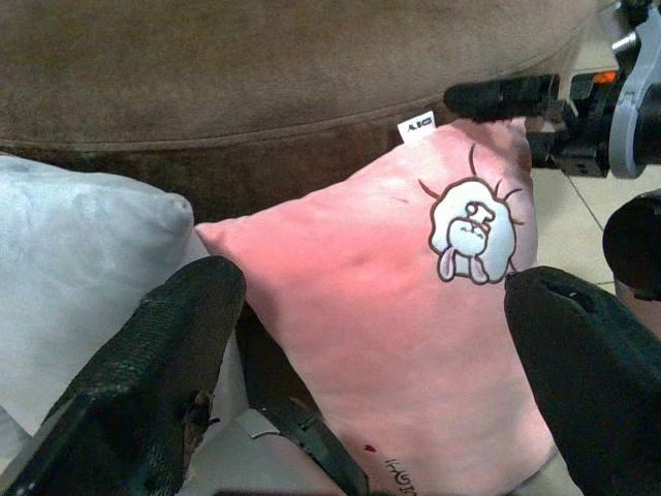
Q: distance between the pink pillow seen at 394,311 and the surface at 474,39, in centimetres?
Around 20.6 centimetres.
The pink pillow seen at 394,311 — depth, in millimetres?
Around 298 millimetres.
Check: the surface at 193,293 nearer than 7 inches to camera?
Yes.
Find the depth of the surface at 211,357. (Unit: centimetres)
Around 8.2 centimetres.
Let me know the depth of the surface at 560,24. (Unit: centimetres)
Around 34.3 centimetres.
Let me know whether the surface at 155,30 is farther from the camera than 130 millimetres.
Yes.
